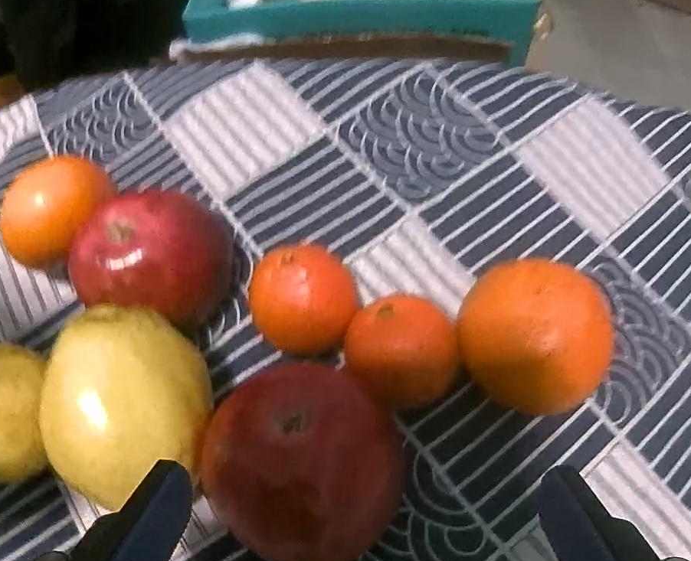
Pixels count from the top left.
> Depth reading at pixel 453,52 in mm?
about 430 mm
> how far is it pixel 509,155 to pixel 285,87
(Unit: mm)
about 135 mm
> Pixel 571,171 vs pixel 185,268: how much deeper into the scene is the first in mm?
about 58 mm
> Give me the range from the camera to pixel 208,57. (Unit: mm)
about 433 mm
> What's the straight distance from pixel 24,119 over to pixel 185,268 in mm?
about 244 mm
